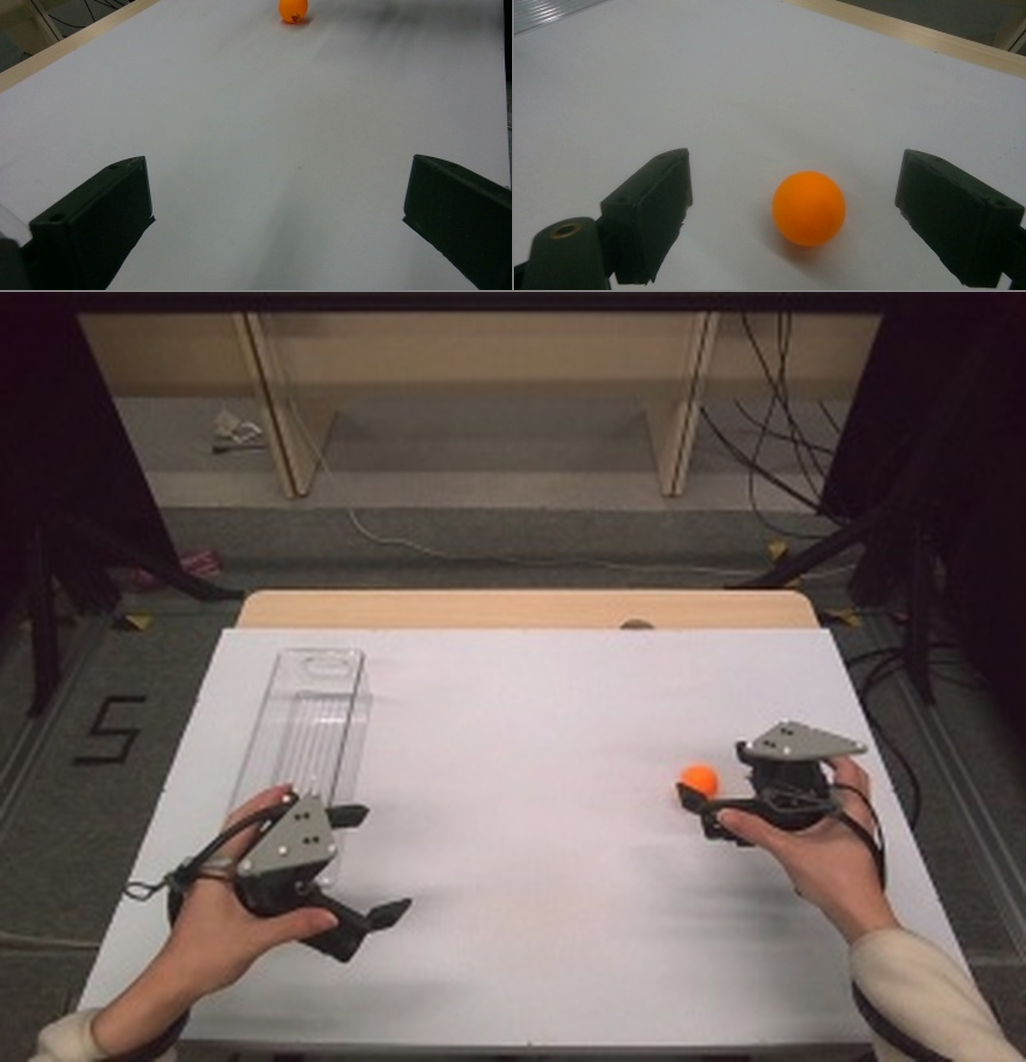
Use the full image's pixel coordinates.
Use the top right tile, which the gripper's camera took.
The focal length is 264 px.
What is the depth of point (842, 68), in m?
0.267
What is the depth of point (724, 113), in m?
0.225
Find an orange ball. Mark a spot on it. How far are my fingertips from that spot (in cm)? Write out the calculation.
Where the fingertips would meet: at (789, 160), depth ≈ 11.2 cm
Orange ball: at (810, 209), depth ≈ 13.5 cm
Ahead = object depth − fingertip depth = 13.5 − 11.2 = 2.3 cm
Right of the fingertips ≈ 1.2 cm
Down from the fingertips ≈ 2.7 cm
Distance = √(ahead² + right² + down²) = √(2.3² + 1.2² + 2.7²) = 3.7 cm
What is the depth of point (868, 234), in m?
0.163
